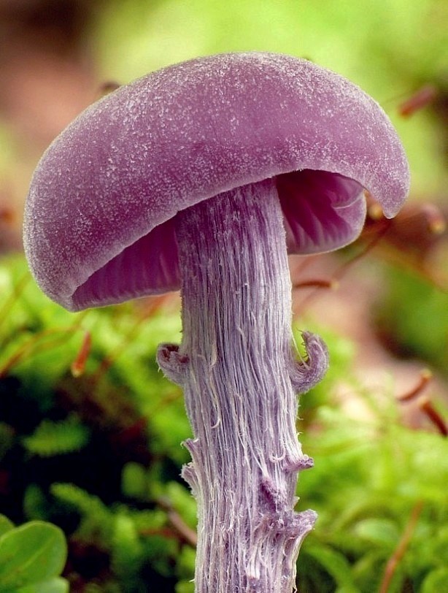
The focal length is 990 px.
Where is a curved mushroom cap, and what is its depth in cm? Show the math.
Pixel: (202, 161)
Endpoints: (24, 228), (383, 114)
Size in the image = sqrt((383 - 24)^2 + (228 - 114)^2) = 377 px
True size ≈ 2.2 cm
Depth = focal length * true size / size in the image = 990 * 2.2 / 377 = 5.8 cm
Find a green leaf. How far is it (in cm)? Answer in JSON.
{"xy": [57, 437], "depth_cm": 7.9}
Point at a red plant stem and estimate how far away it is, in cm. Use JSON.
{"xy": [82, 356], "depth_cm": 7.3}
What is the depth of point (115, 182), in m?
0.055
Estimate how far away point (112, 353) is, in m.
0.087
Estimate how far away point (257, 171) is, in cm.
5.5
